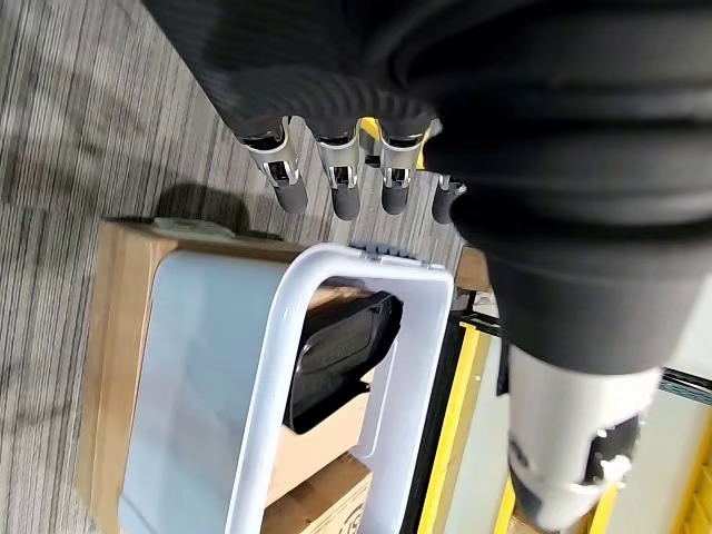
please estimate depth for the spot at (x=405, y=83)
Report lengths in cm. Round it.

6 cm

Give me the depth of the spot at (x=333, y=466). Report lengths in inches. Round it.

20 in

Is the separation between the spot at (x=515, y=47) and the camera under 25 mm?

no

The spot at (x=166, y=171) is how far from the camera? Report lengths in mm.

483 mm

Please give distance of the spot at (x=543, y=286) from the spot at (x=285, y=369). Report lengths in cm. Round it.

21 cm

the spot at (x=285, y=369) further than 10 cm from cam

yes

